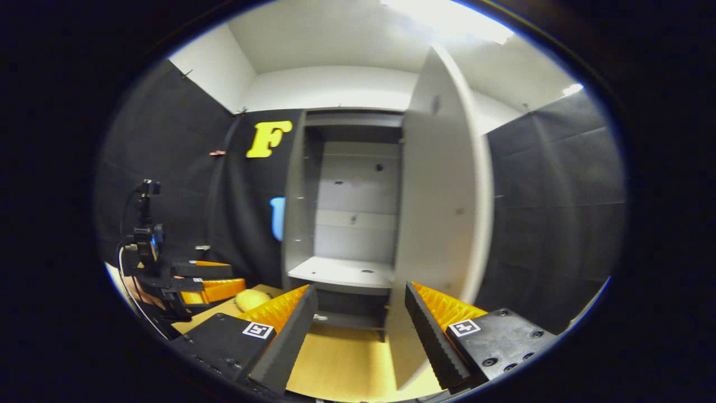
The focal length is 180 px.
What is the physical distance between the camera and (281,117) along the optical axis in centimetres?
99.2

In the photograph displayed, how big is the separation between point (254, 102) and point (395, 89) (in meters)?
1.263

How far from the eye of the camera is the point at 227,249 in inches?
34.13

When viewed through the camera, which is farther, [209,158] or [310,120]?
[209,158]

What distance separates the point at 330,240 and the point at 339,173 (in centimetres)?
34.3

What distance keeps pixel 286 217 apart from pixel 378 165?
1.620 ft

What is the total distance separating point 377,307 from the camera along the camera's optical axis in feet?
2.086

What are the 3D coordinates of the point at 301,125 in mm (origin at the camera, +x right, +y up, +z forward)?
(-200, 315, 542)

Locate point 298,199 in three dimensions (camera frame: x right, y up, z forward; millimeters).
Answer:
(-206, 24, 579)

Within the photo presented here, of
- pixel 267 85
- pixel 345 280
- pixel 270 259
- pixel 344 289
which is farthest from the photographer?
pixel 267 85

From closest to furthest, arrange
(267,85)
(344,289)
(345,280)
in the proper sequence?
(345,280) < (344,289) < (267,85)

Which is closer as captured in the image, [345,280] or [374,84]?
[345,280]

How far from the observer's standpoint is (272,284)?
0.895 m

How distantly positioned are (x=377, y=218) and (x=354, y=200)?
12.9cm

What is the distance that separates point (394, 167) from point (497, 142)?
35.48 inches

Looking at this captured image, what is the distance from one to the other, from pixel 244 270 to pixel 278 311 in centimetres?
111.5

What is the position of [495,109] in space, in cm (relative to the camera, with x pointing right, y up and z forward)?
(162.8, 130.2, 137.6)

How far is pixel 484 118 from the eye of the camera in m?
1.318

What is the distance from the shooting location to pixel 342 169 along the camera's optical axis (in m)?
0.803

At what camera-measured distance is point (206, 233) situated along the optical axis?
31.81 inches

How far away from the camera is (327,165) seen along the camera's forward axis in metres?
0.808

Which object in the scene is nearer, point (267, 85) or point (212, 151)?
point (212, 151)

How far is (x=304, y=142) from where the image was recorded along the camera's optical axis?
1.898ft
